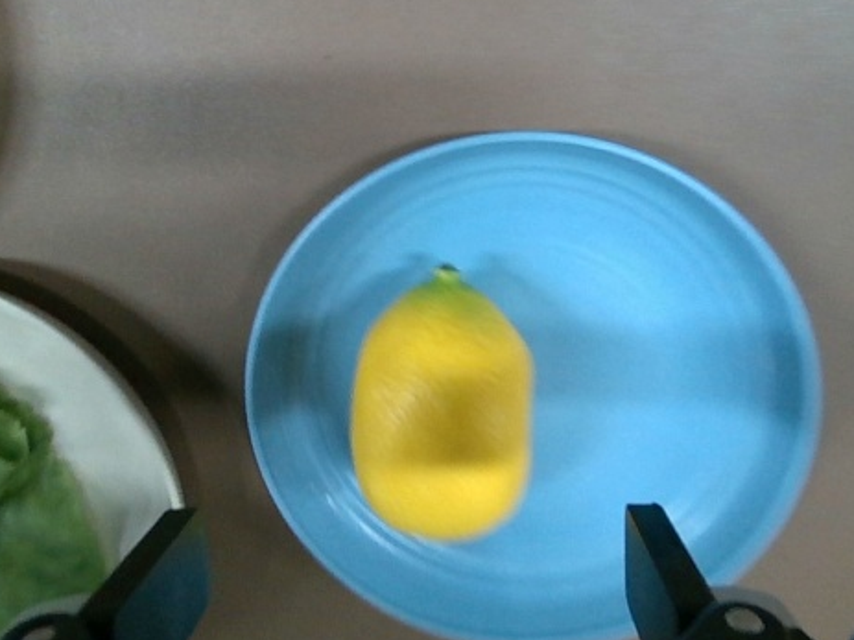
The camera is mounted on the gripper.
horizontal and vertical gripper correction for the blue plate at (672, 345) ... Right by 85 millimetres, up by 18 millimetres
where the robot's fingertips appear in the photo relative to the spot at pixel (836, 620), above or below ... Above
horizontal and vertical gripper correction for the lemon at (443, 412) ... Right by 5 millimetres, up by 8 millimetres
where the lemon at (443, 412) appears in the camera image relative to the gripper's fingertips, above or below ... Above
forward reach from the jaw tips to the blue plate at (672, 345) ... 88 millimetres
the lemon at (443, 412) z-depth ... 210 millimetres
